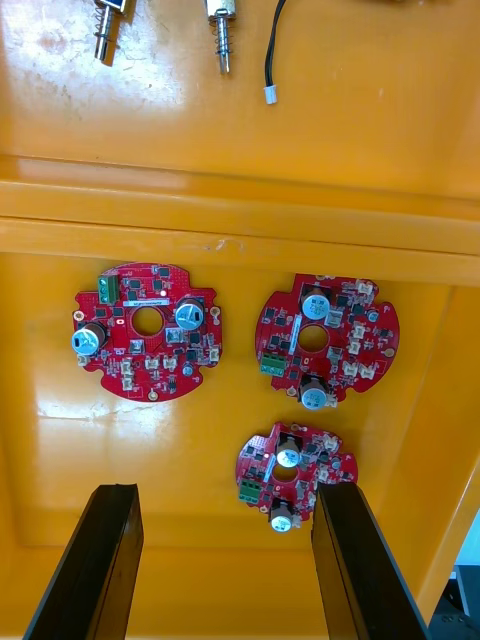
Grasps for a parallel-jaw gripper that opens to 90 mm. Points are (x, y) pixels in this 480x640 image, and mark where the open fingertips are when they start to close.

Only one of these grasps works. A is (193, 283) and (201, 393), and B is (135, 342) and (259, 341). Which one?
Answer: A

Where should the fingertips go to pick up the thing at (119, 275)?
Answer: [[98, 389], [107, 261]]

